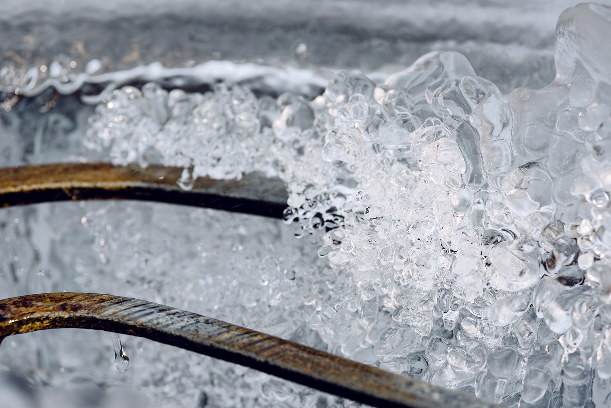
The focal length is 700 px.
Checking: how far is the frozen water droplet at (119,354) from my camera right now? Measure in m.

0.196 m

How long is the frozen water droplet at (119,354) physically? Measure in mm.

11 mm

